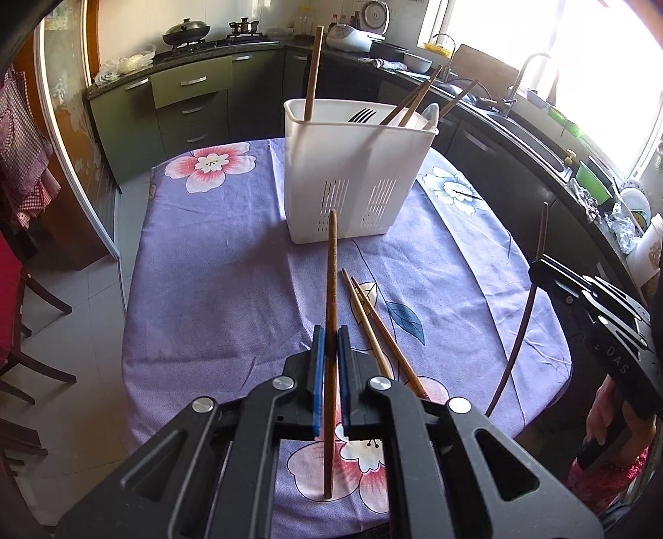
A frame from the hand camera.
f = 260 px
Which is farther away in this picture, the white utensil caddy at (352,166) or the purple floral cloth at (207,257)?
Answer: The purple floral cloth.
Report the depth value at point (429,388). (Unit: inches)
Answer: Approximately 8.8 in.
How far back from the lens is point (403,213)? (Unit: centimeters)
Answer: Approximately 36.3 cm.
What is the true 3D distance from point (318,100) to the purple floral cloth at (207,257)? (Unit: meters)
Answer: Approximately 0.209 m.
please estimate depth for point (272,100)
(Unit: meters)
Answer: Approximately 1.441 m.
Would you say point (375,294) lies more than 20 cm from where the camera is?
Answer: Yes.
